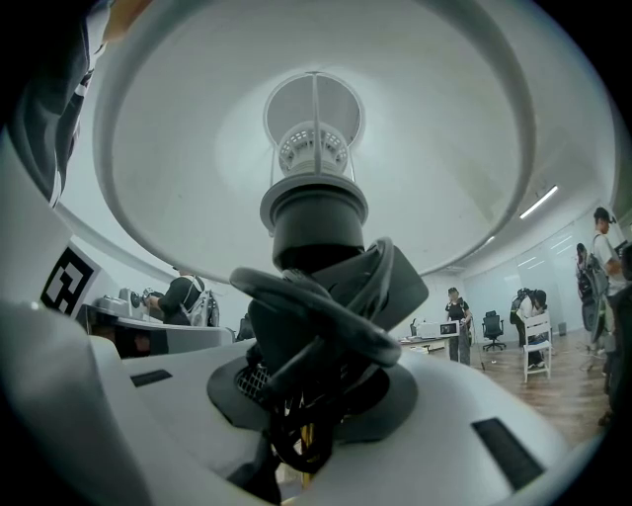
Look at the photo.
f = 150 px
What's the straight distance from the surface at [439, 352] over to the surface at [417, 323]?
roughly 1.14 m
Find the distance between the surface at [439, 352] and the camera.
roughly 3.02 m
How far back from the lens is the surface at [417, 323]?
roughly 3.51 m
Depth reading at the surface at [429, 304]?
roughly 4.00 m
